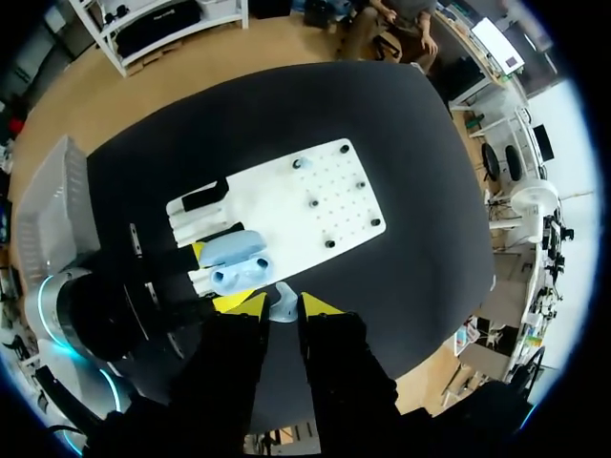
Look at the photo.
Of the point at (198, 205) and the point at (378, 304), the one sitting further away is the point at (378, 304).
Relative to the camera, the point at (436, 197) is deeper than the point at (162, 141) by 0.06 meters.
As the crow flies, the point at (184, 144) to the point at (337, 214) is 0.26 meters.
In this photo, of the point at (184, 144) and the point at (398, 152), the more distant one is the point at (398, 152).
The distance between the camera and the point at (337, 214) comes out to 0.29 meters.
